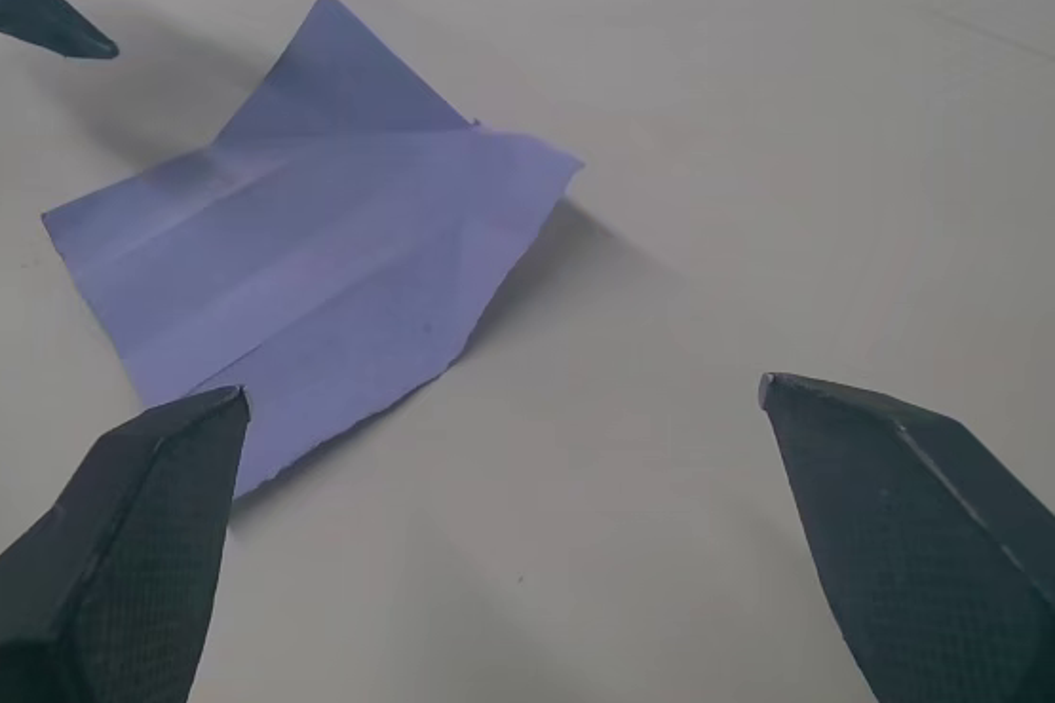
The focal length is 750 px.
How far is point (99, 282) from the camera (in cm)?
24.8
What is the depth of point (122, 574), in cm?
6.3
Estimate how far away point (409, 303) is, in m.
0.215
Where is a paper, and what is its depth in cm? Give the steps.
Position in the image: (314, 261)
Opposite edges: (132, 381), (463, 120)
Size in pixels = √((463 − 132)² + (381 − 120)²) = 422 px
Real size ≈ 13.7 cm
Depth = focal length × real size / size in pixels = 750 × 13.7 / 422 = 24.3 cm
